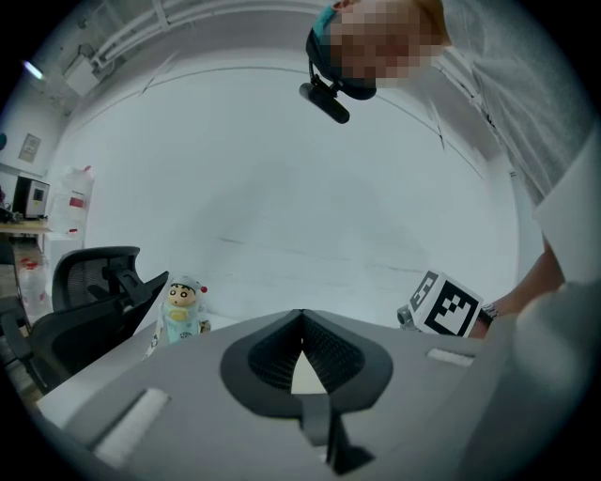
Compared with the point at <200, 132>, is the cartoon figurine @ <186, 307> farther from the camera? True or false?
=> false
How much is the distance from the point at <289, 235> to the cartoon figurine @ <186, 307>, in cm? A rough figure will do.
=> ~41 centimetres
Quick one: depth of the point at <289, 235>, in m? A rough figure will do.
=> ~0.55 metres
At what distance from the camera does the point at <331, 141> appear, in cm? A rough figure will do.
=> ~59 centimetres
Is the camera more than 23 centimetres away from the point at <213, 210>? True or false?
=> true
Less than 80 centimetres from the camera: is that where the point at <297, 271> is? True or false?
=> true
